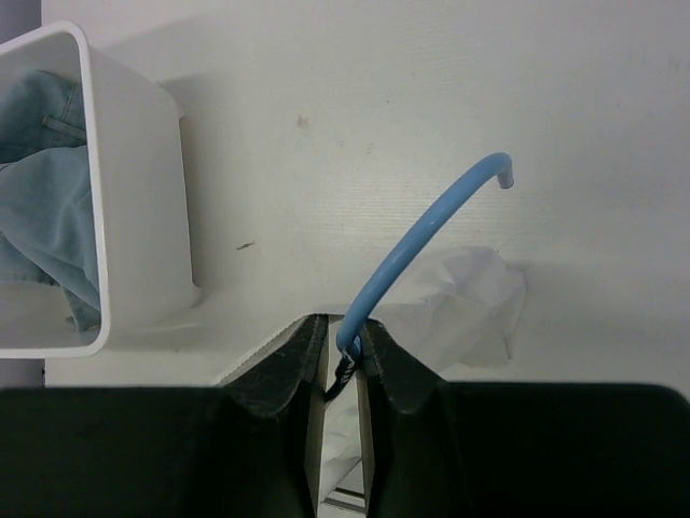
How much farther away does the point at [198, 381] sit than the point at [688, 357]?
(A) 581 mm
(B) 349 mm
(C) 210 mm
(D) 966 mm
C
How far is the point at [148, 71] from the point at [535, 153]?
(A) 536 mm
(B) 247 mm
A
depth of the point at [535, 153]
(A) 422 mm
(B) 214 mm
A
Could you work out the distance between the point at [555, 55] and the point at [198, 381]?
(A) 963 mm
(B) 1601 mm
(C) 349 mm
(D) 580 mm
D
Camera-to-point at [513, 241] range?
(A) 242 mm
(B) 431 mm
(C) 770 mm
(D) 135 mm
B
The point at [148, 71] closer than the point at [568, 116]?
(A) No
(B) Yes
A
